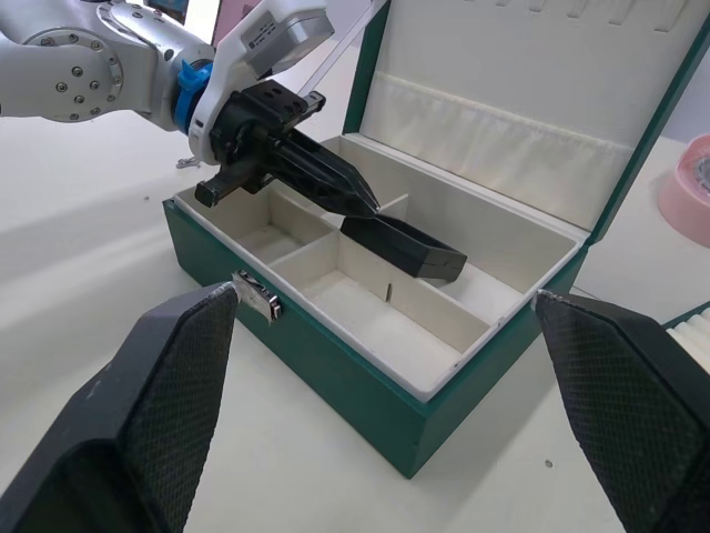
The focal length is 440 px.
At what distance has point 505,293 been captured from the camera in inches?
12.39

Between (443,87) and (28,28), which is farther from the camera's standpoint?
(443,87)

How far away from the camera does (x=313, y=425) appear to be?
0.232 meters

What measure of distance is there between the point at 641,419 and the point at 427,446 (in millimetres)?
153

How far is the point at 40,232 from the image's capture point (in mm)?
355

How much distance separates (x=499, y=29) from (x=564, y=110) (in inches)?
2.83

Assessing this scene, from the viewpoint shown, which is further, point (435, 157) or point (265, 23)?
point (435, 157)

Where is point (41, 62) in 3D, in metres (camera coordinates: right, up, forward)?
(-0.164, 0.107, 0.228)

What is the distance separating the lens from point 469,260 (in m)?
0.337

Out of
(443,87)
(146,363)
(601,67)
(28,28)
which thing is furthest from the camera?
(443,87)

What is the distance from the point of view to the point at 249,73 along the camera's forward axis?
10.15 inches

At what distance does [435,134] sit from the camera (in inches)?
13.56

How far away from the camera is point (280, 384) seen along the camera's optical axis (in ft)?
0.825

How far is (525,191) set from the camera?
308 millimetres

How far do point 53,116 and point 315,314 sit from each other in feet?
0.630

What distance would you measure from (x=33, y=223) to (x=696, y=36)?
0.479 m

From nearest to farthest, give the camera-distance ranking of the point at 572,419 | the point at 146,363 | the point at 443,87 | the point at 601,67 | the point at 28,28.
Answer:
the point at 146,363, the point at 572,419, the point at 28,28, the point at 601,67, the point at 443,87

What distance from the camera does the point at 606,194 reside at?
272mm

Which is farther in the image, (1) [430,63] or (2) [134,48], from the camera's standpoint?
(1) [430,63]

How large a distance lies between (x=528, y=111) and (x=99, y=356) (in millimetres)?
318

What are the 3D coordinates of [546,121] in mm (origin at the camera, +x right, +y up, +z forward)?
(129, 96, 287)

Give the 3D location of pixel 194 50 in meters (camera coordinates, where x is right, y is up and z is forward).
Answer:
(-0.100, 0.136, 0.273)

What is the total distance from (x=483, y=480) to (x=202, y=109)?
25.7 centimetres
